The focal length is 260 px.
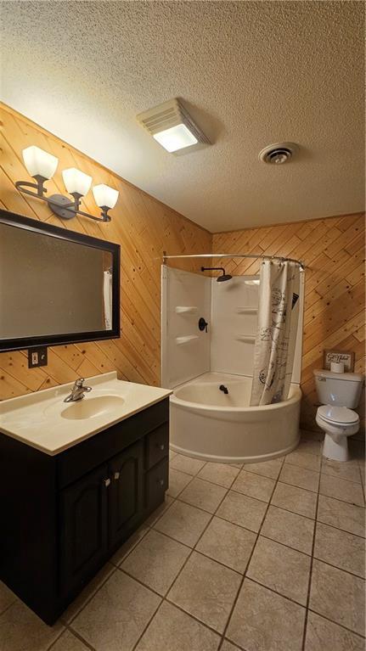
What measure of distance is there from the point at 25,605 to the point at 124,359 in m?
1.41

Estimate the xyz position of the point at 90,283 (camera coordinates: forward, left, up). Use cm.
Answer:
(185, 65, 29)

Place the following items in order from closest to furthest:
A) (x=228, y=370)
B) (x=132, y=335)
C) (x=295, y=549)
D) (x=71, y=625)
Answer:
(x=71, y=625) < (x=295, y=549) < (x=132, y=335) < (x=228, y=370)

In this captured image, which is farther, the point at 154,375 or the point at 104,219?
the point at 154,375

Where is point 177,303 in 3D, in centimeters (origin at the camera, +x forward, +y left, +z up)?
(285, 6, 24)

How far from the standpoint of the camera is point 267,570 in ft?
4.49

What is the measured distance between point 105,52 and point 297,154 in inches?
49.4

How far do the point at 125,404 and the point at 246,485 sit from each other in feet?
4.10

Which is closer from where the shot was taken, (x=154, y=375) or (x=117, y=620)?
(x=117, y=620)

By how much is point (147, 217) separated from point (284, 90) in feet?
4.54

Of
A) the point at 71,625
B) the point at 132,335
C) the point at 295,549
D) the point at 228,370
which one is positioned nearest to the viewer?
the point at 71,625

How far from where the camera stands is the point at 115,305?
6.67 ft

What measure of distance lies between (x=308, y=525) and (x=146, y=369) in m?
1.61

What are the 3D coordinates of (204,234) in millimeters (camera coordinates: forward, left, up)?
(3359, -271, 1162)

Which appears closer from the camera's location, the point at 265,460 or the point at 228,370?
the point at 265,460

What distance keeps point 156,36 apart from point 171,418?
2486 millimetres

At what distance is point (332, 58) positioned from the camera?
1083 millimetres

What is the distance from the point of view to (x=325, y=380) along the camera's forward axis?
269cm

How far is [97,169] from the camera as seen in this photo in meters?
1.90

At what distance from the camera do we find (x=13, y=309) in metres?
1.42

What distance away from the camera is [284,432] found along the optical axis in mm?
2447

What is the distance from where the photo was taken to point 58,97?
1311mm

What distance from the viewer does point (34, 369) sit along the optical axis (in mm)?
1522
